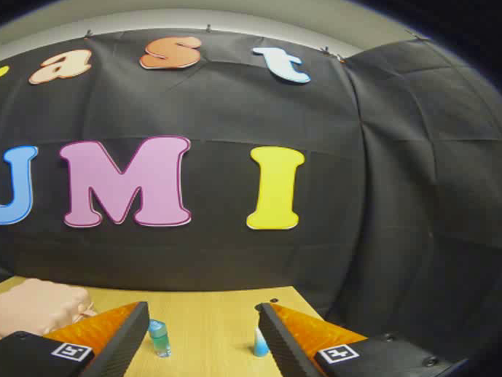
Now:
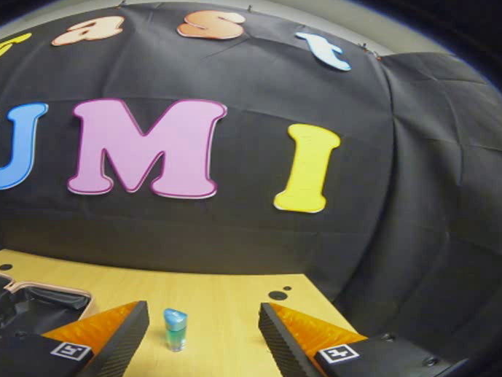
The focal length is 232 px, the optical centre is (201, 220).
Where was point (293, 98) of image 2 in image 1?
[254, 121]
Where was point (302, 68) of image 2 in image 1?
[261, 88]
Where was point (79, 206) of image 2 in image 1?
[76, 237]
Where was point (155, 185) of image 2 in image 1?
[137, 216]
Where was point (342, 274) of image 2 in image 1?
[332, 282]
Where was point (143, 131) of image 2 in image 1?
[121, 170]
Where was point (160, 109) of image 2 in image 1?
[132, 148]
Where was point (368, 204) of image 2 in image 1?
[346, 212]
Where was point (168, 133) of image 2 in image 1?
[142, 170]
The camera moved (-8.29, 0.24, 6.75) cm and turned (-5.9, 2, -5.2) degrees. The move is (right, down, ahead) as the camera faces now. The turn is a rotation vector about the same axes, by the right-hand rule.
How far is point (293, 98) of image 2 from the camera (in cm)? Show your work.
Same point in image 1: (254, 121)
Lens distortion: too large to triangulate
Depth ≈ 50.8 cm
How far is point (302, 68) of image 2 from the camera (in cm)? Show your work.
Same point in image 1: (261, 88)
Lens distortion: too large to triangulate
Depth ≈ 47.5 cm
